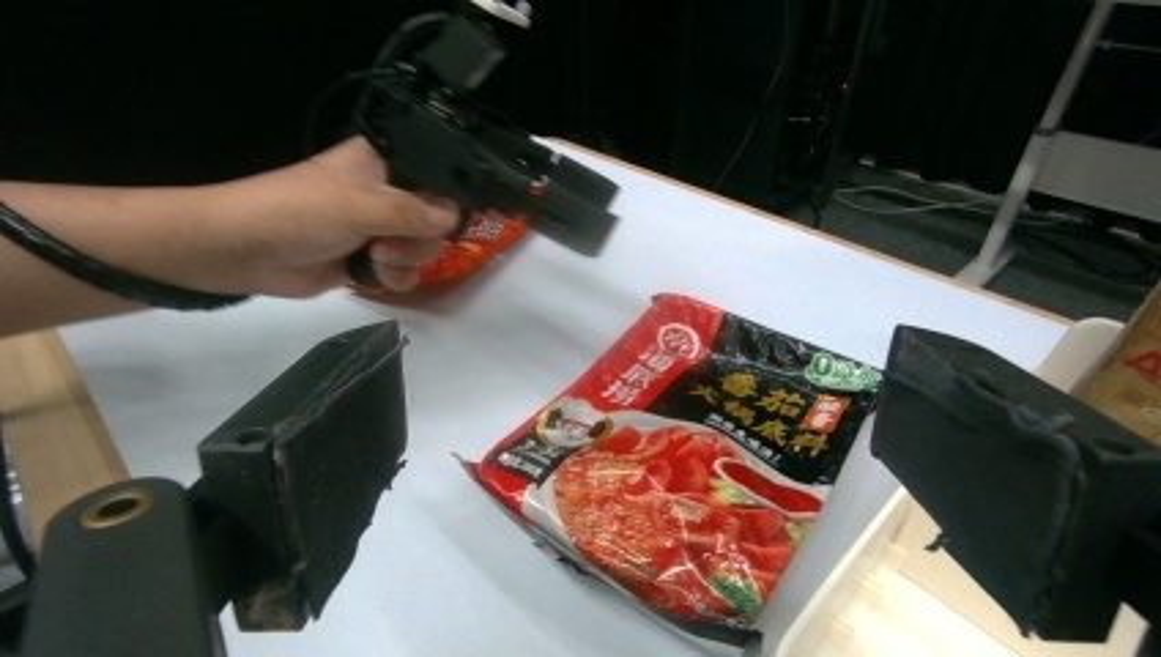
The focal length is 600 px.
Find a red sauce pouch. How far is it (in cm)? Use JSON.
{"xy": [664, 474], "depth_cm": 26.7}
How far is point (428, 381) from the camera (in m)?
0.38
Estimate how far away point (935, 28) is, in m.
1.82
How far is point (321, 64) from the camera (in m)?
1.20
